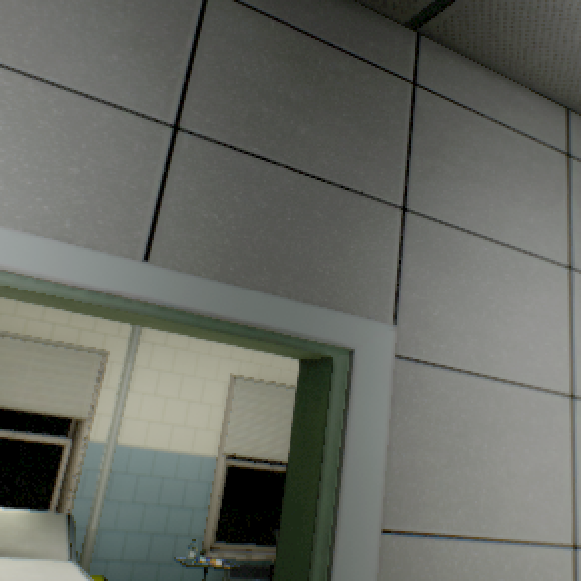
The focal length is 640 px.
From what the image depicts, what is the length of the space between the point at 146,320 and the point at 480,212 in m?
1.27

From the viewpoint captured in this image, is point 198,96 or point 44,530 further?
point 44,530

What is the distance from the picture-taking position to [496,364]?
222 cm

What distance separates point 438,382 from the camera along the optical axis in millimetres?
2088

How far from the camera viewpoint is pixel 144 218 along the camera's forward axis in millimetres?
1687

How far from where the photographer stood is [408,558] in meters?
1.95

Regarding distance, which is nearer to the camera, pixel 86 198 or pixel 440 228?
pixel 86 198

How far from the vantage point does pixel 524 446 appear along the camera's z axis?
2229mm

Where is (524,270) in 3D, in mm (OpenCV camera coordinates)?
(864, -88, 2356)

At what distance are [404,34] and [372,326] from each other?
109cm

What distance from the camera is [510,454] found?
2.19 metres

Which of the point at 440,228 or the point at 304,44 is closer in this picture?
the point at 304,44

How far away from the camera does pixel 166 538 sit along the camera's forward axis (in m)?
6.63

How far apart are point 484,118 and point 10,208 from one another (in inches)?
67.5

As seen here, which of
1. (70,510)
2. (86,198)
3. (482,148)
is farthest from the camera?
(70,510)

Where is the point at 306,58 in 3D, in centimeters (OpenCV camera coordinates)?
(5, -77, 201)

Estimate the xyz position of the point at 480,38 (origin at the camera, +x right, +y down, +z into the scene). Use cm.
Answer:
(70, -93, 224)

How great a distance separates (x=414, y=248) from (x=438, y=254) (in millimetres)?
103

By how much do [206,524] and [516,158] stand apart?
5.48 m

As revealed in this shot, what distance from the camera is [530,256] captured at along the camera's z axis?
2.38m

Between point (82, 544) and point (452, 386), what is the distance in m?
5.18

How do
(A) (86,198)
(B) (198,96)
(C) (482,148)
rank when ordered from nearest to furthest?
1. (A) (86,198)
2. (B) (198,96)
3. (C) (482,148)

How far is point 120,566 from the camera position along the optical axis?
252 inches
